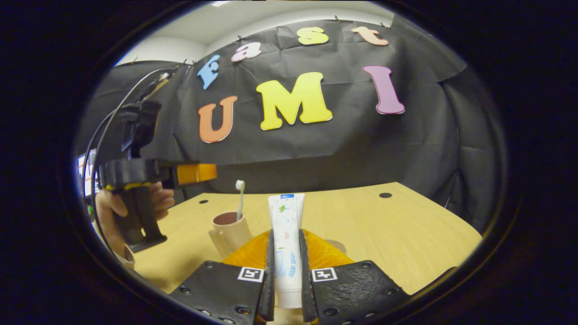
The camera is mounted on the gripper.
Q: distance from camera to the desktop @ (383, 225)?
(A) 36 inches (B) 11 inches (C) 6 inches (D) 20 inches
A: B
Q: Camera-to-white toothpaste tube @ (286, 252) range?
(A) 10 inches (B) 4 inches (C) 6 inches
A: B
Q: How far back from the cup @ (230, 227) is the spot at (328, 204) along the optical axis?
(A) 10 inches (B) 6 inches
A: A
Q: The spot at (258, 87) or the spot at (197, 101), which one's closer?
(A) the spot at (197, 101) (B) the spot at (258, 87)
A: B
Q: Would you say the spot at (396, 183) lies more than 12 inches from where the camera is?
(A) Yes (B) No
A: A
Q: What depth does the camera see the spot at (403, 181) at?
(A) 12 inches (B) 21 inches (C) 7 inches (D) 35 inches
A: B
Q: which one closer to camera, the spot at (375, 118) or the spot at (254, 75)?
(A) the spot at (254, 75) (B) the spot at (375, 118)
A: B
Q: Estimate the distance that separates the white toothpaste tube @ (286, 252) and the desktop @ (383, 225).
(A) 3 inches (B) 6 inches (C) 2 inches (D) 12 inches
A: D
